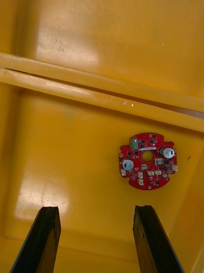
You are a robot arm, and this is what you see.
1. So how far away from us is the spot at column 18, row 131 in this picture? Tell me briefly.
Depth: 0.261 m.
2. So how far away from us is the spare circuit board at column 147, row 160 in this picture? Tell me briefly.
Depth: 0.266 m.
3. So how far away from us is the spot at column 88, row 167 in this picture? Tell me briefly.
Depth: 0.274 m.
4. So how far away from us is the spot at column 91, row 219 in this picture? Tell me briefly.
Depth: 0.294 m.
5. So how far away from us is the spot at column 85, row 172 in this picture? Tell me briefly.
Depth: 0.276 m.
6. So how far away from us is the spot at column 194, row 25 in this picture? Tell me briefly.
Depth: 0.230 m.
